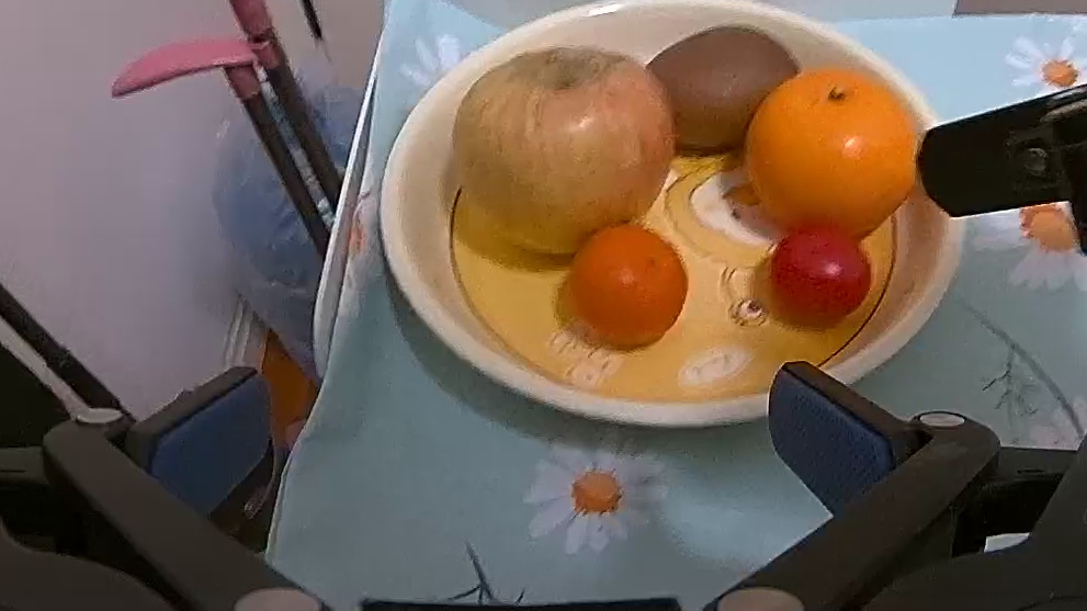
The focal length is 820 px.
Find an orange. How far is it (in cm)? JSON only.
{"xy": [829, 140], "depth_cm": 25.2}
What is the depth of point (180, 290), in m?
1.02
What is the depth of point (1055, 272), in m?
0.26
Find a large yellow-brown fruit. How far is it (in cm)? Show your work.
Position in the image: (561, 136)
Edge pixels: (468, 195), (662, 90)
Size in the image = √((662 − 468)² + (195 − 90)²) = 221 px
Real size ≈ 7.1 cm
Depth = focal length × real size ÷ size in the image = 820 × 7.1 ÷ 221 = 26.3 cm
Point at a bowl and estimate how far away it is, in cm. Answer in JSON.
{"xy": [640, 26], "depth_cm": 34.7}
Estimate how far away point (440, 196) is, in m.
0.30
